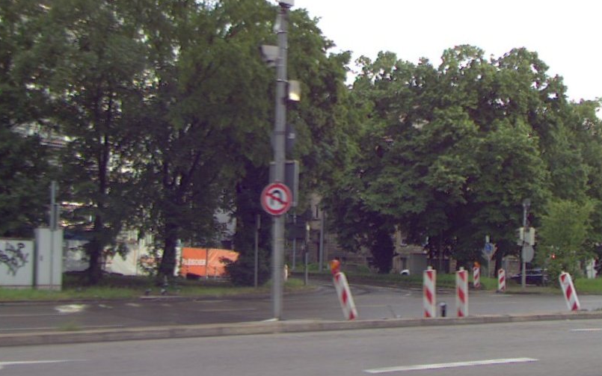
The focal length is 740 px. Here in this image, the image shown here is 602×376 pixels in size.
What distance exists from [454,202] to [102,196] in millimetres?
34306

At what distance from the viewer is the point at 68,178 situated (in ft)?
92.7

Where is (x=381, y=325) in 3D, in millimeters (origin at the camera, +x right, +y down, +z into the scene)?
(1463, 2460, 13584)

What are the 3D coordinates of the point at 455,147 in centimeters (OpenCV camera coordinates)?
(1027, -253, 5069)

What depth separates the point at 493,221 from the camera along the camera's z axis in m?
50.0

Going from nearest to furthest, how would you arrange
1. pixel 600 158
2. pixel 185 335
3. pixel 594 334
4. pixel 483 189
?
1. pixel 185 335
2. pixel 594 334
3. pixel 483 189
4. pixel 600 158

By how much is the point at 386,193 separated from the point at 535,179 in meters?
9.79

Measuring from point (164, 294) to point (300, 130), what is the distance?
8.47 meters

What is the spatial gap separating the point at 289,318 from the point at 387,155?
1833 inches

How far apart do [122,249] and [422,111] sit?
2892 centimetres

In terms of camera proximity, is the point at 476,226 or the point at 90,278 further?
the point at 476,226

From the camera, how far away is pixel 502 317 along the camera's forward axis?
52.7 ft

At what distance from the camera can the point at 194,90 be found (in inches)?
1081

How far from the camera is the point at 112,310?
63.6 feet

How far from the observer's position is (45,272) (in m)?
26.8

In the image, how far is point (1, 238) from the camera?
84.8 feet

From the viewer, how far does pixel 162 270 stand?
3047 centimetres

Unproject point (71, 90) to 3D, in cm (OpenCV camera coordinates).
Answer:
(-936, -379, 2980)

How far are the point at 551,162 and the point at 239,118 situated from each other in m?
36.2

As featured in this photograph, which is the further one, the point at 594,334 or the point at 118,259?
the point at 118,259

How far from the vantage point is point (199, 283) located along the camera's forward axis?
29.5 m

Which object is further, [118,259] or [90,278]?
[118,259]

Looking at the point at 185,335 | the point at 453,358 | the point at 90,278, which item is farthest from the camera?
the point at 90,278
